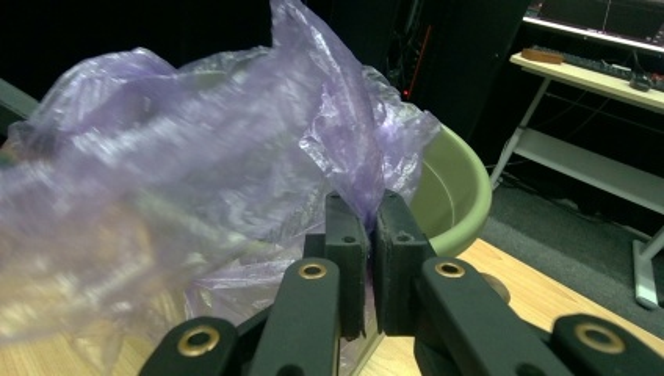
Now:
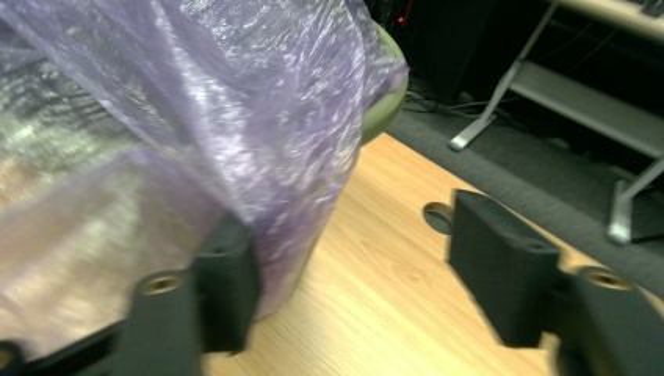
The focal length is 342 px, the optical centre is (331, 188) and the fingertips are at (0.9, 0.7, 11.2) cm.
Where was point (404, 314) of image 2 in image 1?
out of view
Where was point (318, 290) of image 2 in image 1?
[384, 366]
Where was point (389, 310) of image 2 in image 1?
out of view
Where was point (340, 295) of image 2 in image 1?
[405, 371]
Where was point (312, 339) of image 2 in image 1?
out of view
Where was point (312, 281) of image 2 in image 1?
[377, 357]
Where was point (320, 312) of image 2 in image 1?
out of view
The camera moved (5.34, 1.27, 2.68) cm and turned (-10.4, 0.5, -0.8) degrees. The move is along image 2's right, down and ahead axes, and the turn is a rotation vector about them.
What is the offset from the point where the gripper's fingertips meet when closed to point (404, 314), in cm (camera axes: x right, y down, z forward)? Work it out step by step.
Same point in image 1: out of view, so can't triangulate
Depth ≈ 29.8 cm
Right of the camera ≈ 6.5 cm
Down from the camera ≈ 11.1 cm
Offset = (right, down, depth) − fingertips = (6.5, 11.1, 29.8) − (0.9, 0.7, 11.2) = (5.6, 10.4, 18.6) cm
Would the fingertips close on that exact spot? no
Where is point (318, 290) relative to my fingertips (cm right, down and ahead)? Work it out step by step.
Same point in image 1: (384, 366)
Lens distortion: small
Without the rotation = (384, 366) rotated by (10.4, -0.5, 0.8) degrees = (375, 294)
Disparity in x = 375 − 318 = 57 px
Pixels from centre = 375 − 331 = 44 px
Depth = (focal length × move right − pixels from centre × move ahead) / disparity = (342 × 5.34 − 44 × 2.68) / 57 = (1826.28 − 117.92) / 57 = 1708.36 / 57 = 30.0 cm
Right of the camera = (x − centre x) × depth / focal length = (318 − 331) × 30.0 / 342 = -1.1 cm
Down from the camera = (y − centre y) × depth / focal length = (290 − 188) × 30.0 / 342 = 8.9 cm
Offset = (right, down, depth) − fingertips = (-1.1, 8.9, 30.0) − (0.9, 0.7, 11.2) = (-2.0, 8.2, 18.8) cm
Would the fingertips close on that exact spot? no
